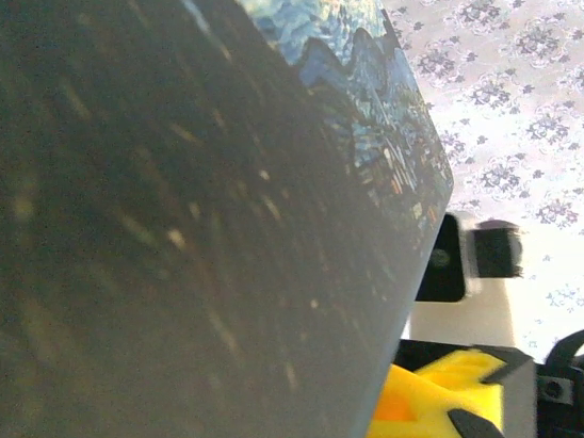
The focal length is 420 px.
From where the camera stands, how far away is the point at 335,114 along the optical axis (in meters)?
0.079

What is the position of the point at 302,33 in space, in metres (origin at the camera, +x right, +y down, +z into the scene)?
(0.002, -0.034, 0.076)

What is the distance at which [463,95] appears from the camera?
1.926 feet

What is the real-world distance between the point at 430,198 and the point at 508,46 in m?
0.571

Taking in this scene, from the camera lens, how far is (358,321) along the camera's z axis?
68 millimetres

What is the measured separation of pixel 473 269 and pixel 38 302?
0.187m

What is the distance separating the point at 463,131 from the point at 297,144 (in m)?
0.588

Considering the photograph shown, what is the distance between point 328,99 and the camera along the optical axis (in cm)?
7.9

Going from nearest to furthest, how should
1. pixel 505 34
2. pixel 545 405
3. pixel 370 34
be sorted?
pixel 370 34 < pixel 545 405 < pixel 505 34

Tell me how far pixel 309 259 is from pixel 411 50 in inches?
24.31

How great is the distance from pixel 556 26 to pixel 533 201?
23.5cm

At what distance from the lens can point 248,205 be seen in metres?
0.055

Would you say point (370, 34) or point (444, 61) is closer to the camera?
point (370, 34)

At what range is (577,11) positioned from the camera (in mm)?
538

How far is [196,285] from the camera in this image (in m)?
0.046

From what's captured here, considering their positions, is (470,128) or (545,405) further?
(470,128)

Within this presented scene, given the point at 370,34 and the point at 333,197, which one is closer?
the point at 333,197

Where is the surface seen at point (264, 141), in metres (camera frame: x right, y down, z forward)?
(-0.004, -0.011, 0.061)

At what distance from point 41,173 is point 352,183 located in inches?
2.10

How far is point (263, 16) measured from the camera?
6.7 centimetres

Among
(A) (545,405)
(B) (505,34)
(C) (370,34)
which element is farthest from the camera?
(B) (505,34)

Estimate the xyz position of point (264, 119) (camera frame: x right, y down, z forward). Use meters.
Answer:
(-0.004, -0.015, 0.062)

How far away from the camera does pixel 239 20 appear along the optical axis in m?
0.062
